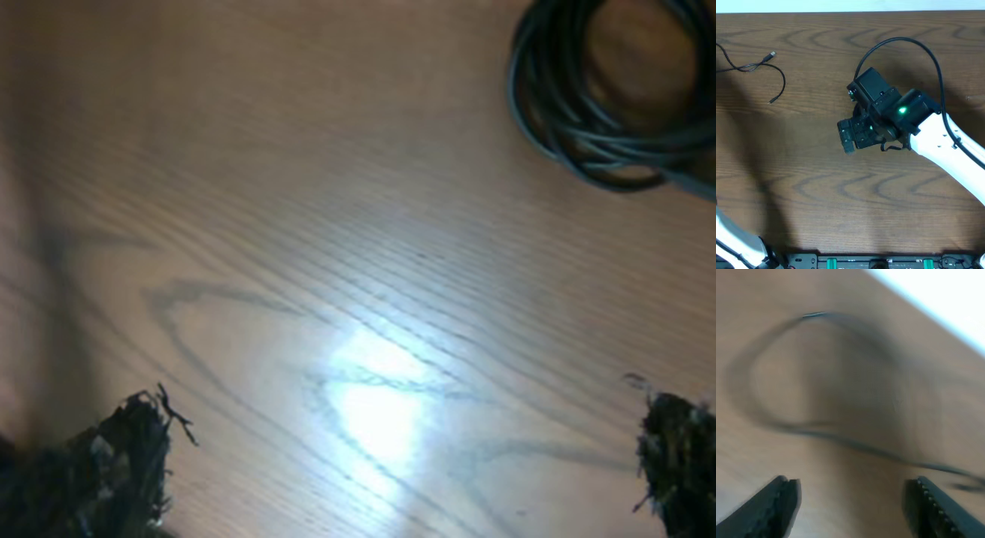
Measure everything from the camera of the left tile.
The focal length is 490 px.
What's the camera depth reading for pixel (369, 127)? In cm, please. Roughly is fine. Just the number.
25

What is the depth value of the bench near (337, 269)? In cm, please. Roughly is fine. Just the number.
27

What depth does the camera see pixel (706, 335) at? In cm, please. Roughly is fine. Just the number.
22

